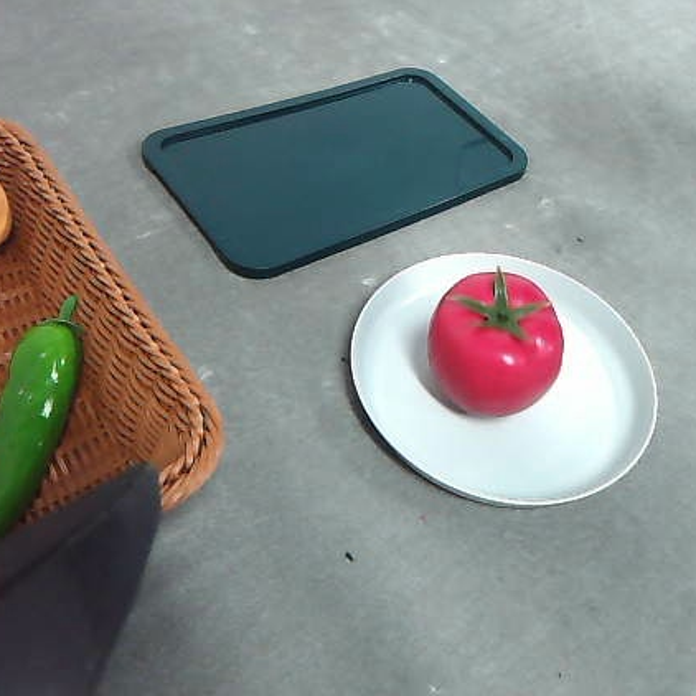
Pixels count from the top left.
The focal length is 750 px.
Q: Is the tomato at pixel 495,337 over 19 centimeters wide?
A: No
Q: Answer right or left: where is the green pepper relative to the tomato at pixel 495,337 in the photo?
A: Left
